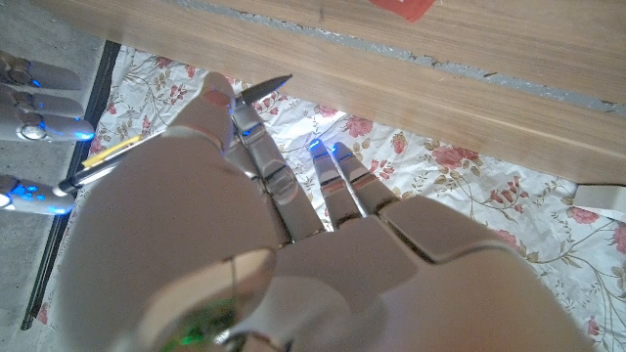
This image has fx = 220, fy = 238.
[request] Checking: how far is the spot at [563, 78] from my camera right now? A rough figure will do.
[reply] 8in
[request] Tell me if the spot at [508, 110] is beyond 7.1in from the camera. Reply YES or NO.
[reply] YES
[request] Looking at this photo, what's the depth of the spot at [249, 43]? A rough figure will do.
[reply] 14in
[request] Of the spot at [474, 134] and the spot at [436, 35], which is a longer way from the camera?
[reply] The spot at [474, 134]
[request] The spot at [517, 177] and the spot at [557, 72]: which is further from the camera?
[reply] The spot at [517, 177]
